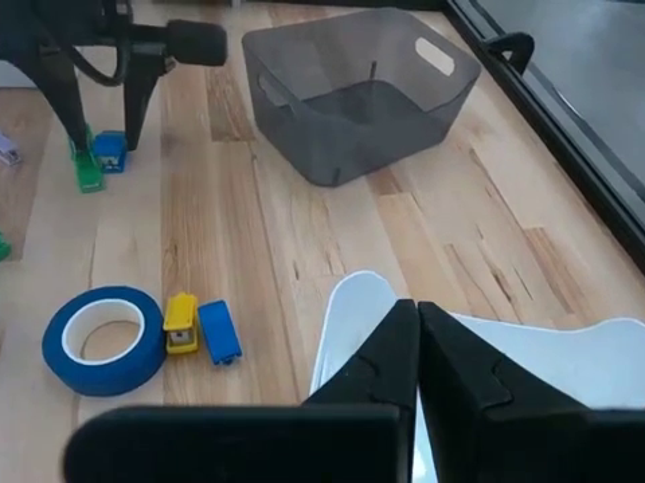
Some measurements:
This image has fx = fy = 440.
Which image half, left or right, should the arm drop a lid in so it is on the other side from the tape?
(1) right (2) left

(1) right

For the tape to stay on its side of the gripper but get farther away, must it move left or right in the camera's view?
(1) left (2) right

(1) left

